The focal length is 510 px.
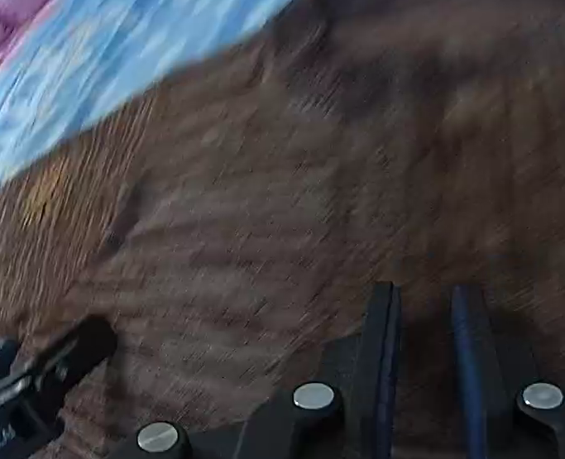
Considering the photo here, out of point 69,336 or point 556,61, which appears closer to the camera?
point 556,61

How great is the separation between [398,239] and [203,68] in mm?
183

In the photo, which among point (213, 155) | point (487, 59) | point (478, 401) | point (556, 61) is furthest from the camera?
point (213, 155)

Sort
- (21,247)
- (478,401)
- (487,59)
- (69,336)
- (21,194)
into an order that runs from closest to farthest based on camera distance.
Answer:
(478,401), (487,59), (69,336), (21,247), (21,194)

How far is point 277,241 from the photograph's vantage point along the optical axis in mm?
174

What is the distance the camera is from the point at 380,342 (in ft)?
0.308

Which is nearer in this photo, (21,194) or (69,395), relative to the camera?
(69,395)

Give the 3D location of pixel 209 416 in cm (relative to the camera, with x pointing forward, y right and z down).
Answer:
(15.2, -2.5, 5.8)

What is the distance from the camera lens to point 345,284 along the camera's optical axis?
149 mm

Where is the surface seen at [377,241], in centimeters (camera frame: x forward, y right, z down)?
(15.0, 2.8, 0.4)

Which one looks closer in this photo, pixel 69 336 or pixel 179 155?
pixel 69 336

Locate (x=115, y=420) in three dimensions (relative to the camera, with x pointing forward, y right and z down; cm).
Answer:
(17.7, -6.7, 7.2)

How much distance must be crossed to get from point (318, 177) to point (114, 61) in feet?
1.053

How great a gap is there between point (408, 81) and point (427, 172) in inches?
1.87

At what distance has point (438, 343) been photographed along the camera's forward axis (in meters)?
0.121

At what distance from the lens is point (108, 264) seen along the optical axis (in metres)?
0.235

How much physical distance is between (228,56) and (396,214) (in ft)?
0.532

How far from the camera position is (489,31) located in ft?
0.547

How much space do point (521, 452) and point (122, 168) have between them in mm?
257

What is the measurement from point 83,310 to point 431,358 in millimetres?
174

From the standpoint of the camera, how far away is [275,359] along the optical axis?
0.149 metres

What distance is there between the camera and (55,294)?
0.259 metres

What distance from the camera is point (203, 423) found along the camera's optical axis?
152mm
